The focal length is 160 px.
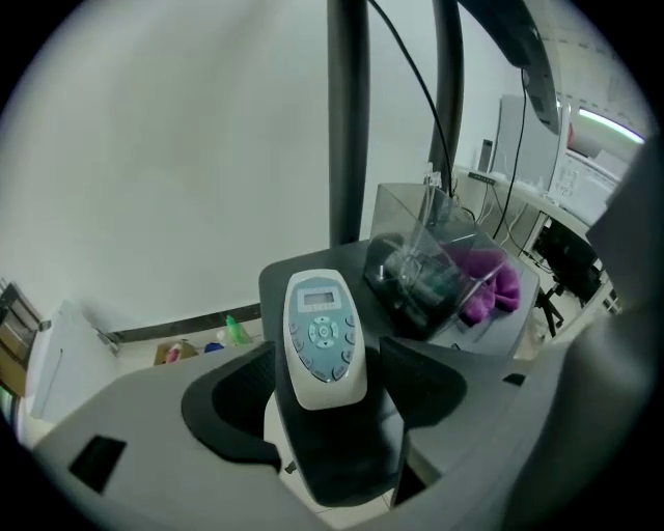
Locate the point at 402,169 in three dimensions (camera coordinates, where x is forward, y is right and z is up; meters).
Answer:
(0.603, 0.318, 0.421)

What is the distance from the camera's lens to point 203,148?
336 millimetres

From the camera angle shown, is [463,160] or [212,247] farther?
[463,160]

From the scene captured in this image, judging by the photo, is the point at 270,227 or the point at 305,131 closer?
the point at 305,131

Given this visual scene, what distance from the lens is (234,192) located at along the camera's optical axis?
45.6cm

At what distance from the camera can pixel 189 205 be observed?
41.1 centimetres

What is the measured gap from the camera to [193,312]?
0.65 metres

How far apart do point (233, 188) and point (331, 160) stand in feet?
1.44

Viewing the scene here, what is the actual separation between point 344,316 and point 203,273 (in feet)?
2.40

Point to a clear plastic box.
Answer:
[424,259]

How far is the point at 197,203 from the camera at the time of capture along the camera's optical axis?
422mm

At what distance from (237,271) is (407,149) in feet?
3.00

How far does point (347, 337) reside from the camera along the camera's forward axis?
8.7 centimetres

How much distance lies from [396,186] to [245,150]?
512mm

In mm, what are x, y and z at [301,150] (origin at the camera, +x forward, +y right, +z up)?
(452, -98, 376)

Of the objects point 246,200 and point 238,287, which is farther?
point 238,287

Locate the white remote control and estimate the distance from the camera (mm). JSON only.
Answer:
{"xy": [324, 337], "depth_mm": 86}

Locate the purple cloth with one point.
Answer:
(488, 289)

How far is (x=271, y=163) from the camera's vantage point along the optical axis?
44.4 centimetres

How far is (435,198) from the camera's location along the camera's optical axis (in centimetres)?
12.7
